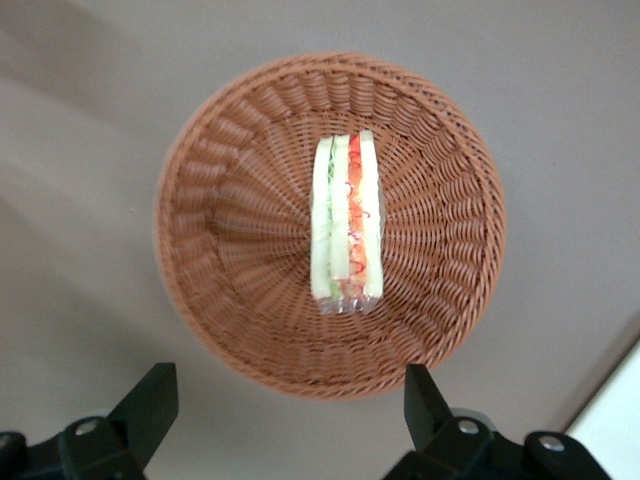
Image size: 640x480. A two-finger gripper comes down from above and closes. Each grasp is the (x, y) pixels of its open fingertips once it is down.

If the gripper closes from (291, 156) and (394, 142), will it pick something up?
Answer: No

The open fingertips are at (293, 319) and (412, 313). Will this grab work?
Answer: No

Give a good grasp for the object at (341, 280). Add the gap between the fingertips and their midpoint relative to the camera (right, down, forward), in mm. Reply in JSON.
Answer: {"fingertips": [[294, 241], [397, 230]], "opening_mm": 73, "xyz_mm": [16, -6, 275]}

